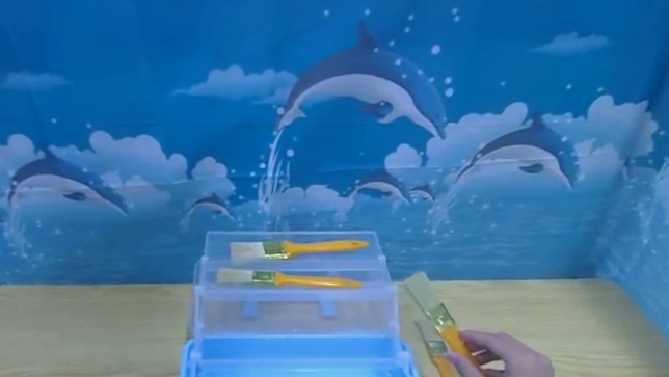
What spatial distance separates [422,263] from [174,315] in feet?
1.244

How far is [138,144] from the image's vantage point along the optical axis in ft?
1.902

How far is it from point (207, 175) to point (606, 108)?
486 millimetres

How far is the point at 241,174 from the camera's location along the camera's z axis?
63.3cm

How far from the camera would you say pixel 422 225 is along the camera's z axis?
2.360 feet

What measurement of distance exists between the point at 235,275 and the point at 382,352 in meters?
0.209

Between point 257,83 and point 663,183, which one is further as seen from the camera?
point 663,183

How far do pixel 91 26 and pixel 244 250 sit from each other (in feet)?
1.097

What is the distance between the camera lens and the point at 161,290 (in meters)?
0.715

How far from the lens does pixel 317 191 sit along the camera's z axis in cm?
66.2

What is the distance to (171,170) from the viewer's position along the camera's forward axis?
60.6cm

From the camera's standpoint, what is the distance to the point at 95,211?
24.49 inches

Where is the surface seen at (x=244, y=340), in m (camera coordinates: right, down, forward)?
(-0.105, 0.199, 0.558)

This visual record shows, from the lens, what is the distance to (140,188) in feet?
2.017

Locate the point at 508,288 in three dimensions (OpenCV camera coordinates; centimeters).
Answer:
(26.9, 17.6, 80.9)

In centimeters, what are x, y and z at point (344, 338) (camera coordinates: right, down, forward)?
(1.3, 20.1, 58.9)

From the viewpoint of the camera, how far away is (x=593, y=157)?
69.8cm

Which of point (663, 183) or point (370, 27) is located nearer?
point (370, 27)

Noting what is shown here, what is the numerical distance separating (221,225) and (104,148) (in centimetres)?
19.2

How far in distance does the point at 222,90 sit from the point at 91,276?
38.3cm
